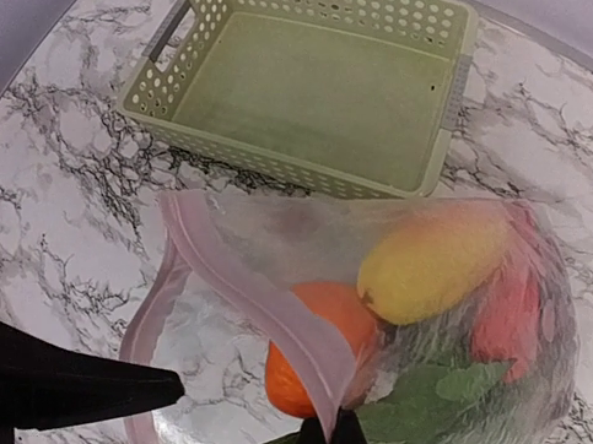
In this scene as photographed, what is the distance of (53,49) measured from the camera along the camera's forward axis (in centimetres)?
52.6

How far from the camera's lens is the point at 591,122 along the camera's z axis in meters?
0.37

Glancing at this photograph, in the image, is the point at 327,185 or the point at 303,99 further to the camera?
the point at 303,99

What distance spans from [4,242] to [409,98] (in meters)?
0.51

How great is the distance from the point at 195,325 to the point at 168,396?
0.27m

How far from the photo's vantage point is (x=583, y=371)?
312 millimetres

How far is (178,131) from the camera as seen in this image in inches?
13.60

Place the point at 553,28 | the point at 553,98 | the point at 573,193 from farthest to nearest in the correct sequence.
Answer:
1. the point at 553,28
2. the point at 553,98
3. the point at 573,193

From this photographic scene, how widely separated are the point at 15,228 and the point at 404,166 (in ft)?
1.51

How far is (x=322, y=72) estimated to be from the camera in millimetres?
431

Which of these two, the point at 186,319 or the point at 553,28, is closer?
the point at 186,319

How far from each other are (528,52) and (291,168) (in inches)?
12.30

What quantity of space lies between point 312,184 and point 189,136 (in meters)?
0.12

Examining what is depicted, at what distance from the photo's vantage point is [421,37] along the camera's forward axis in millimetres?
402

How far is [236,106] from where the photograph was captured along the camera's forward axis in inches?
17.17

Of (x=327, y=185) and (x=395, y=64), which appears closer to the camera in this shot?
(x=327, y=185)

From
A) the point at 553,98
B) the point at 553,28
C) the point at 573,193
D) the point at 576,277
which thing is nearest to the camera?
the point at 576,277

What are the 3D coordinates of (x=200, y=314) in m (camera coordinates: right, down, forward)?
(-0.090, 0.087, 0.384)

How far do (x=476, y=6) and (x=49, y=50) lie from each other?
598mm

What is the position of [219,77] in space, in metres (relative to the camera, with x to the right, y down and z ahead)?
(-0.087, -0.160, 0.450)

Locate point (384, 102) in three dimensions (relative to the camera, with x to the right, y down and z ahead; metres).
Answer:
(0.089, -0.121, 0.412)

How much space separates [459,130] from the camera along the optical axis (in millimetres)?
393

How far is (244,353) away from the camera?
14.48 inches
